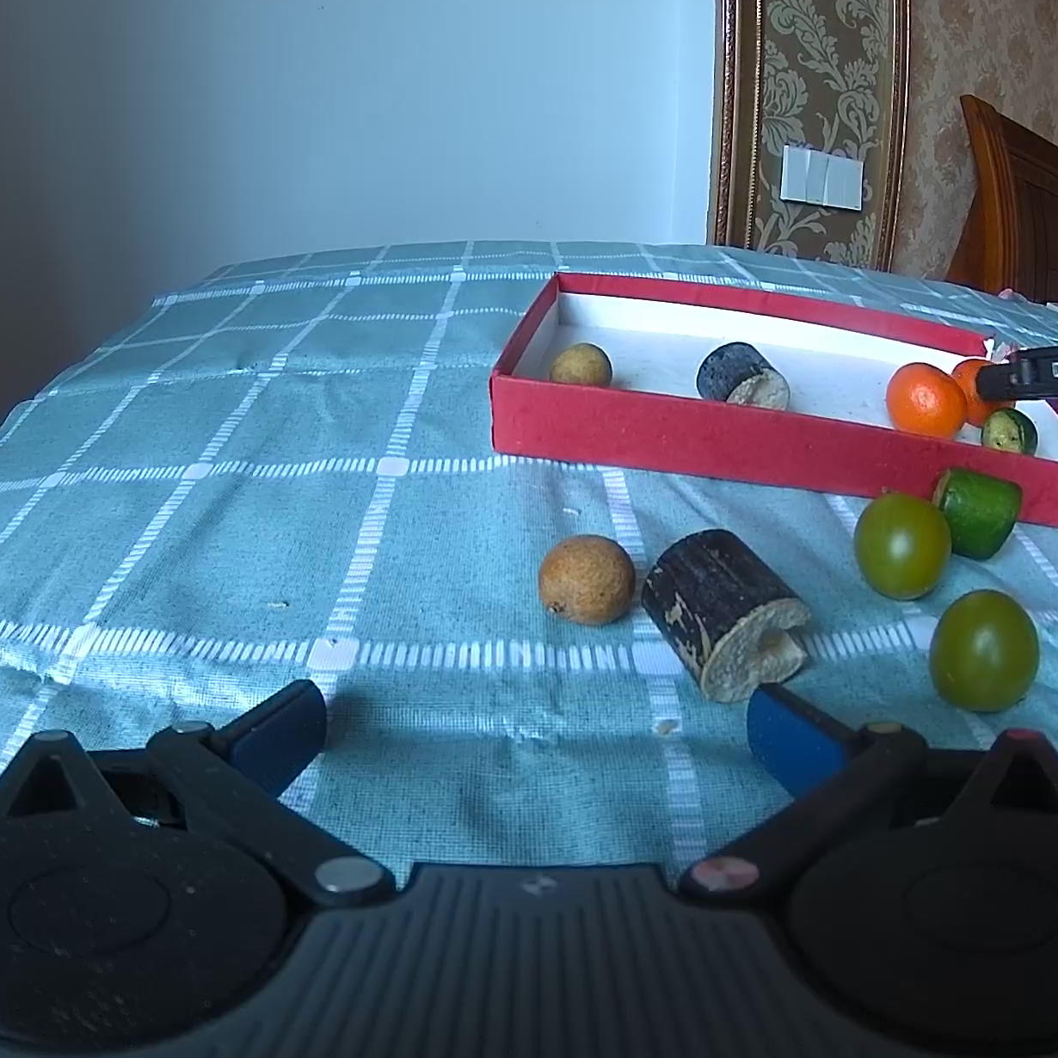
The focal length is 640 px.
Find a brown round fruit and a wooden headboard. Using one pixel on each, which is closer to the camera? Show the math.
Brown round fruit: at (587, 574), depth ≈ 17.3 cm
Wooden headboard: at (1051, 228), depth ≈ 97.4 cm
Depths: 17.3 < 97.4
Answer: brown round fruit
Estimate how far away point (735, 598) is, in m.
0.148
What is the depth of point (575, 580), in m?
0.174
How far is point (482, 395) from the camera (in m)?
0.314
